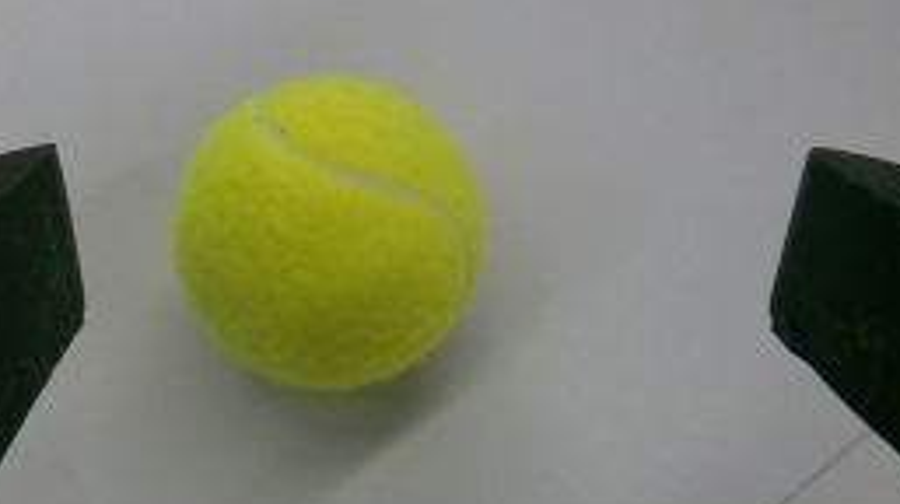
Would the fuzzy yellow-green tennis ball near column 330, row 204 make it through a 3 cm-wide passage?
Nope

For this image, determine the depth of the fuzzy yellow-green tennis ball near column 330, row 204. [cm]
About 13.6 cm

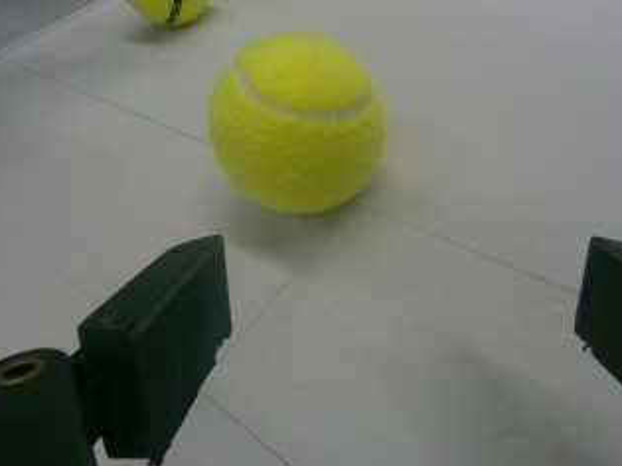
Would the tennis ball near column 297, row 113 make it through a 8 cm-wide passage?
Yep

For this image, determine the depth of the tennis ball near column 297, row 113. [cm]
About 13.9 cm

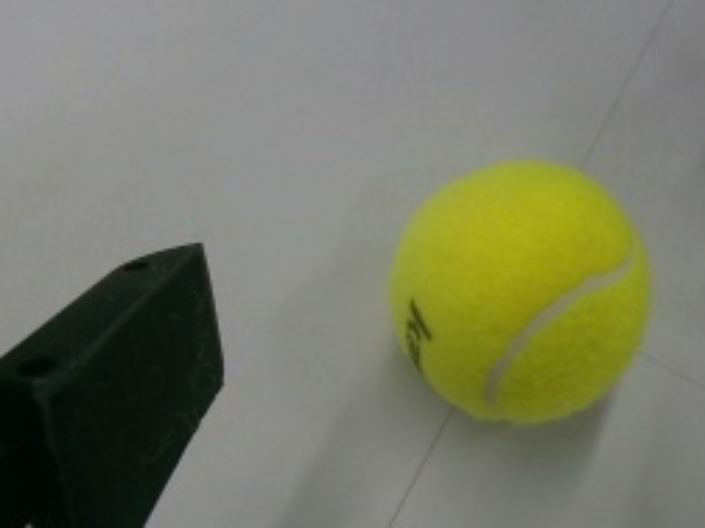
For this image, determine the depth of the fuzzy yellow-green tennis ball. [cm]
About 12.8 cm

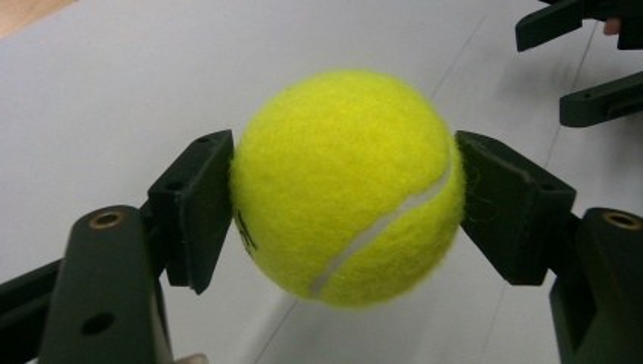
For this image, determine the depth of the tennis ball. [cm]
About 7.7 cm

